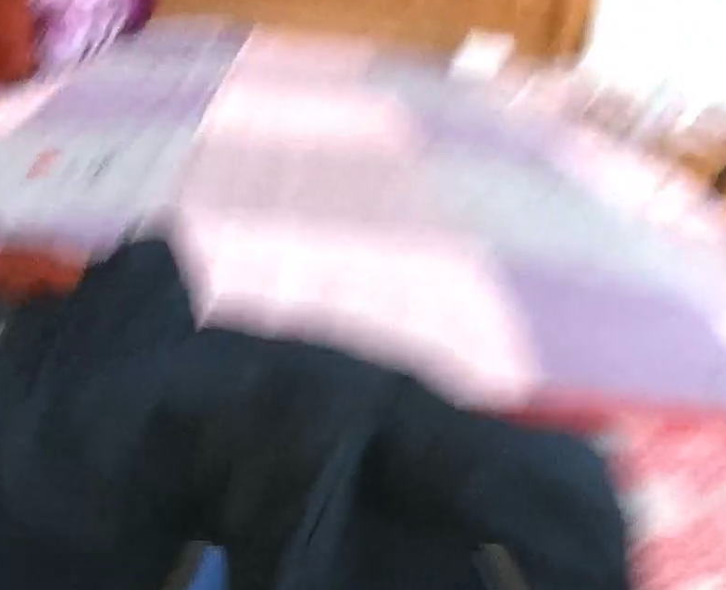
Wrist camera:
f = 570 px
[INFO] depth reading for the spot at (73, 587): 0.179 m
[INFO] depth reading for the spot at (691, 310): 0.551 m
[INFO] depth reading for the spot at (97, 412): 0.256 m
